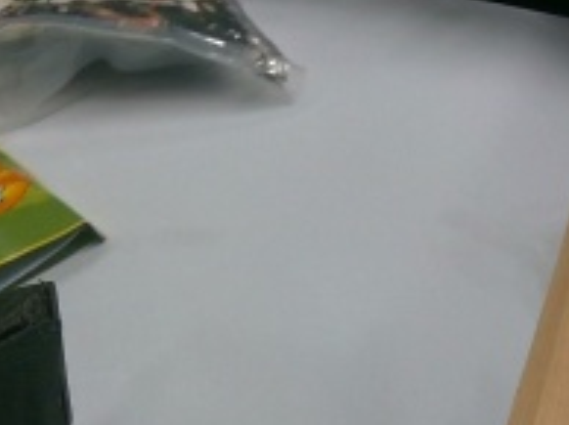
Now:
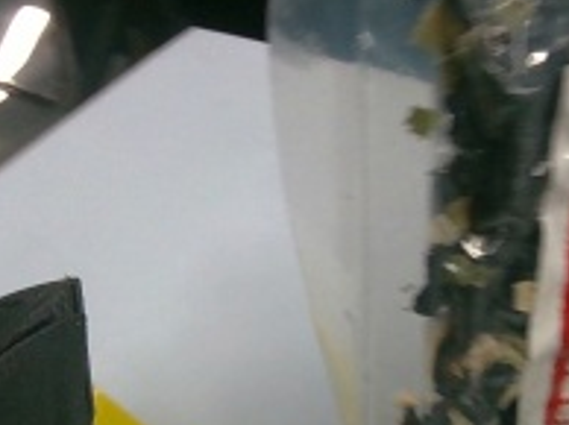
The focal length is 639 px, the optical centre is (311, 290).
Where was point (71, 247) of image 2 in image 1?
out of view
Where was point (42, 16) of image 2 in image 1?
hidden
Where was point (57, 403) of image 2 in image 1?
on the gripper
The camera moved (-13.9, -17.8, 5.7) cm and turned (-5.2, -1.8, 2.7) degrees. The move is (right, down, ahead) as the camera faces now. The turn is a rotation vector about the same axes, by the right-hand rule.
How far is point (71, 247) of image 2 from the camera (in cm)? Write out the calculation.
In image 1: out of view, so can't triangulate
Depth ~ 32.3 cm
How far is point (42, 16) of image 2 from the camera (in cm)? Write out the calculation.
In image 1: hidden, so can't triangulate
Depth ~ 192.8 cm
